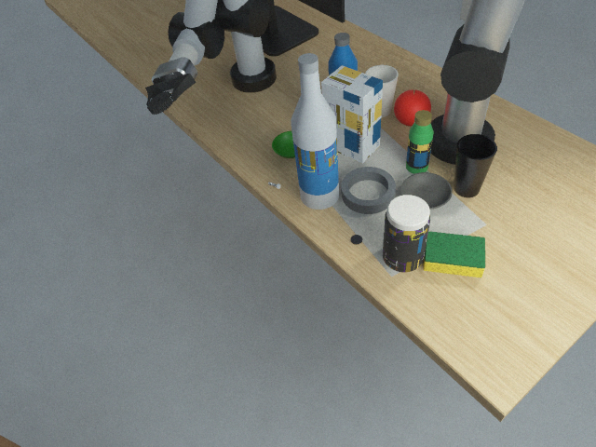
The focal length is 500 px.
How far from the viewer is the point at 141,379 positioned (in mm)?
1573

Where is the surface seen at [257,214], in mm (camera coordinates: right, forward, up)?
(-160, 1969, 35)

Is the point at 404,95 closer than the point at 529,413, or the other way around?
the point at 404,95

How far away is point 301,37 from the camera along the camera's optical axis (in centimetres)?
133.3

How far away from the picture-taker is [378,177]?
97.4 centimetres

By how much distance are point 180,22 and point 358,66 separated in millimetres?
439

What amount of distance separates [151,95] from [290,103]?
326 millimetres

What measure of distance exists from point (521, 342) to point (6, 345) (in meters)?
1.65

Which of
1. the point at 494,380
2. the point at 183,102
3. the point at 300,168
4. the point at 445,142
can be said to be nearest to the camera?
the point at 494,380

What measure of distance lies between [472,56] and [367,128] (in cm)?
22.9

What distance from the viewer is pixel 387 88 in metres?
1.04

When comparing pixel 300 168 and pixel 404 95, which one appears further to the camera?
pixel 404 95

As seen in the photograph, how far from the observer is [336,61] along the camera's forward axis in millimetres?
1004

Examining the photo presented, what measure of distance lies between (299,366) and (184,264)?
0.59 meters

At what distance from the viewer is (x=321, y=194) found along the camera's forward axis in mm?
920

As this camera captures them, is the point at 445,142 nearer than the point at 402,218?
No

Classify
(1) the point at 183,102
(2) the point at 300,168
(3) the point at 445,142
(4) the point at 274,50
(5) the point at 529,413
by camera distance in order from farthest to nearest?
1. (5) the point at 529,413
2. (4) the point at 274,50
3. (1) the point at 183,102
4. (3) the point at 445,142
5. (2) the point at 300,168

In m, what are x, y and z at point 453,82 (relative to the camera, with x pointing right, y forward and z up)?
(0.272, 0.869, 0.246)

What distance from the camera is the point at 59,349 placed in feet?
5.47

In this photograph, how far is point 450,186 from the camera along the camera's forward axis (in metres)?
0.93

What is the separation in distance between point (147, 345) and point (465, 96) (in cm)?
126.9

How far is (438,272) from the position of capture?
837 millimetres

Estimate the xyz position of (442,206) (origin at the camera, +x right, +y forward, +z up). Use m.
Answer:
(0.271, 0.930, 0.032)
